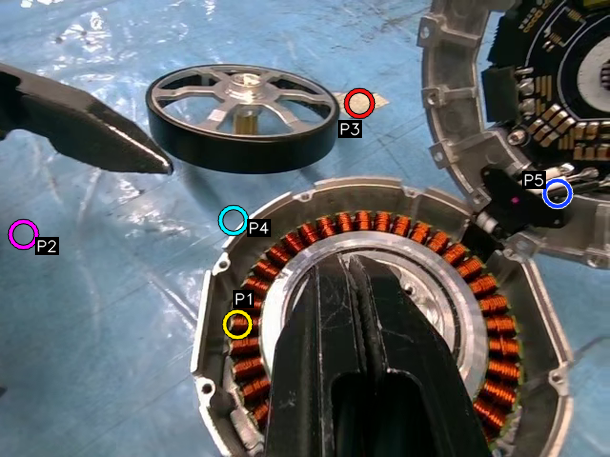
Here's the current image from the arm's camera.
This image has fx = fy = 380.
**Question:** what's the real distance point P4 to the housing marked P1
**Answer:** 2.4 inches.

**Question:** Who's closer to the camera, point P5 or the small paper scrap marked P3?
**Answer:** Point P5.

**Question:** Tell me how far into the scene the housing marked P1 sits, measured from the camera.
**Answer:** 4.3 inches.

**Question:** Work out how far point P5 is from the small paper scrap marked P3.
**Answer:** 5.0 inches.

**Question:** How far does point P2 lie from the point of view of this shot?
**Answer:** 6.4 inches.

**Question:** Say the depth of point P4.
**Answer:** 6.3 inches.

